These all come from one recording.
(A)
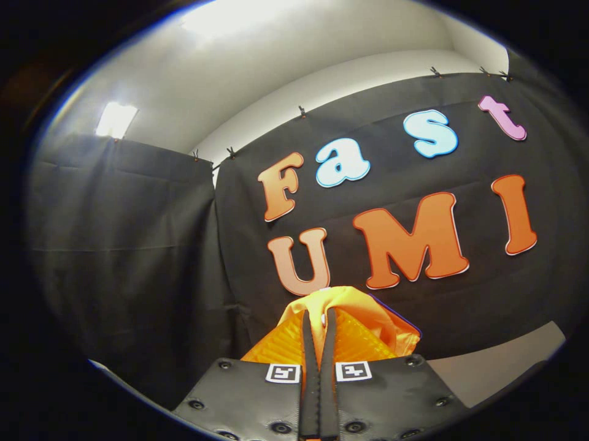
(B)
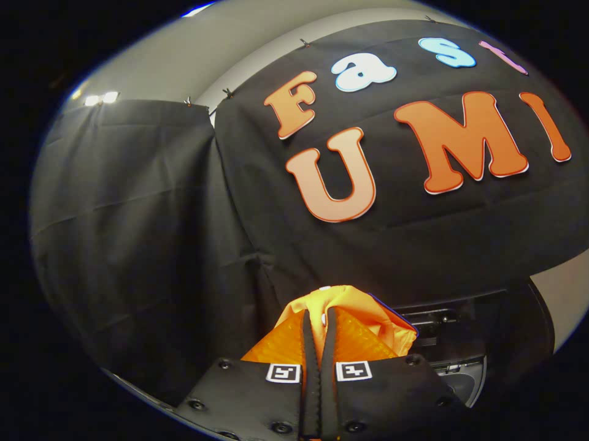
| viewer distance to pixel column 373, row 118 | 0.533 m |
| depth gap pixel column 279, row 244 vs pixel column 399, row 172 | 0.338 m |
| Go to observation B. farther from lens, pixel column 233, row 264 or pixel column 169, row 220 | pixel column 233, row 264 |
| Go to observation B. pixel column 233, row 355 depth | 0.630 m |
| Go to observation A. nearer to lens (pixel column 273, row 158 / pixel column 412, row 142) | pixel column 412, row 142 |
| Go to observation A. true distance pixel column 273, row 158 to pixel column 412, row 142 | 0.716 m |
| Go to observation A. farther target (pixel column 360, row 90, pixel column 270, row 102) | pixel column 270, row 102 |
